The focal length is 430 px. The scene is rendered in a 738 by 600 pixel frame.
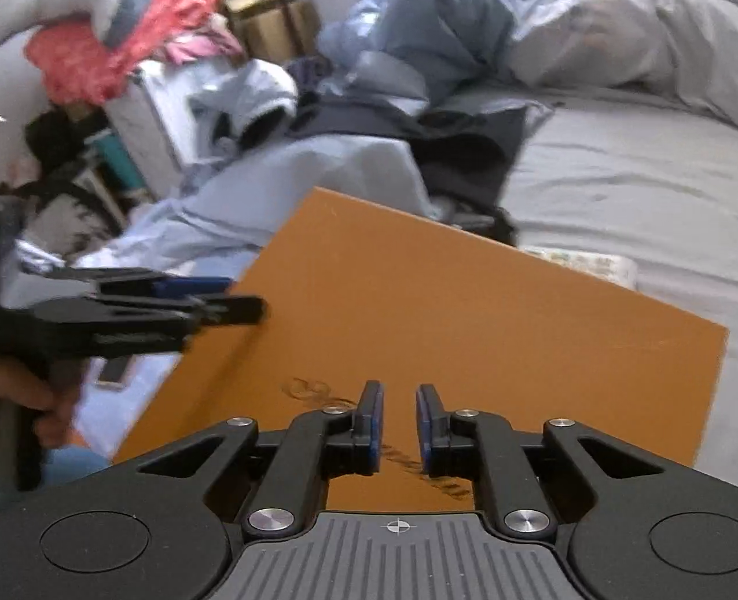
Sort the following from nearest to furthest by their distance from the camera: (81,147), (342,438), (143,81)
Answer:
(342,438), (143,81), (81,147)

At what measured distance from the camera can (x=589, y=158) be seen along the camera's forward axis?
54.5 centimetres

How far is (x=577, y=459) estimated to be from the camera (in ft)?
0.231

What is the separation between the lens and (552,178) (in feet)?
1.748

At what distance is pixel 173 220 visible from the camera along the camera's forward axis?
2.204 feet

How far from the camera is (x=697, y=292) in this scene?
0.344 m

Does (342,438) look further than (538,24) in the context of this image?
No

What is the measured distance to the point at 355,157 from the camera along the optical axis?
533mm

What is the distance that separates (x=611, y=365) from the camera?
0.466 feet

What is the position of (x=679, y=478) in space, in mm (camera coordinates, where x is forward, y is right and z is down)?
(58, 54, 32)

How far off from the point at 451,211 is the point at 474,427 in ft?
1.505

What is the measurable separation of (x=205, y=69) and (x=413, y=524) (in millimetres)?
1396

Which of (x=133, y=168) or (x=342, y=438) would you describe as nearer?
(x=342, y=438)

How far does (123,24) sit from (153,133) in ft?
1.188

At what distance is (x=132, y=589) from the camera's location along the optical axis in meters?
0.040

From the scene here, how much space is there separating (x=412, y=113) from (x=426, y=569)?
0.690 meters

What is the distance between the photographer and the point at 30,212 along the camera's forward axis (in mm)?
1199

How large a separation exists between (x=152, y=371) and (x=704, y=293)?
638 millimetres

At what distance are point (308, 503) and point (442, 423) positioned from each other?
0.047m

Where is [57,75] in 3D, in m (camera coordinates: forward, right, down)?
(0.926, -0.959, -0.661)

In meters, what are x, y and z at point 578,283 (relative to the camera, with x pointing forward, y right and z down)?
(0.161, 0.084, -0.006)

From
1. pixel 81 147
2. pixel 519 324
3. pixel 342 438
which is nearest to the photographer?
pixel 342 438

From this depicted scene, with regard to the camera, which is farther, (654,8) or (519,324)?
(654,8)
